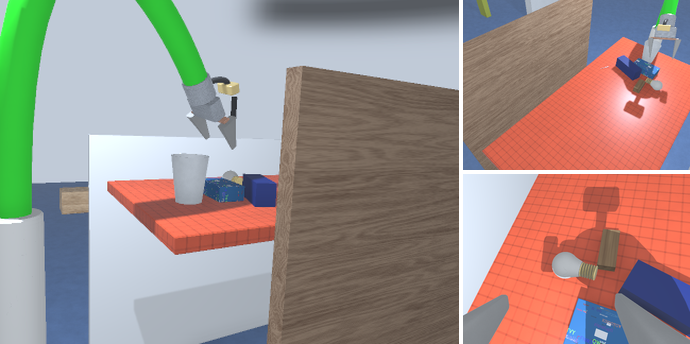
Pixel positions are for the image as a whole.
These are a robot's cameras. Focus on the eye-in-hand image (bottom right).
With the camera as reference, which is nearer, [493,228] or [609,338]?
[609,338]

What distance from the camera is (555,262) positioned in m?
0.228

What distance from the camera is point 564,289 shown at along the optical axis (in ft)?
0.828

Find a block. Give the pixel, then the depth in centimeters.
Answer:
(608, 250), 24.0 centimeters

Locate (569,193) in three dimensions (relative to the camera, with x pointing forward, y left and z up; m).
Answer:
(0.339, 0.018, 0.158)

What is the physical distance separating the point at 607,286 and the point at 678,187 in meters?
0.258

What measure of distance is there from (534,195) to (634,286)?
0.320 meters

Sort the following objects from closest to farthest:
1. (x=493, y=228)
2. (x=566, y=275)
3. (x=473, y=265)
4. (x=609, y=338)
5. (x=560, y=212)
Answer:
(x=609, y=338)
(x=566, y=275)
(x=560, y=212)
(x=473, y=265)
(x=493, y=228)

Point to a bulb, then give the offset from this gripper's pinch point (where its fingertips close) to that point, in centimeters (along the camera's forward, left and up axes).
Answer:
(572,267), offset (10.3, -0.6, 2.3)

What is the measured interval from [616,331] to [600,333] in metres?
0.021

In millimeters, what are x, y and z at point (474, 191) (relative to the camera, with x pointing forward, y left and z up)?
(471, 342, 226)

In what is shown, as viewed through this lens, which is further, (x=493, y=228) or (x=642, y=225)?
(x=493, y=228)

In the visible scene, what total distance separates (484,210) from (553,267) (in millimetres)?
458

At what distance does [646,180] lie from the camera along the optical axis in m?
0.313

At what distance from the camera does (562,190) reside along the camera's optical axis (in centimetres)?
34.7

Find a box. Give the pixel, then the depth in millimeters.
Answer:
(594, 325), 191 millimeters

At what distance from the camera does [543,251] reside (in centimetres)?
29.0

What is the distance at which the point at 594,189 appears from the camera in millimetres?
330

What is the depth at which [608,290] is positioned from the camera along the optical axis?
0.239m

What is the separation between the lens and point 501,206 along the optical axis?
0.585 m
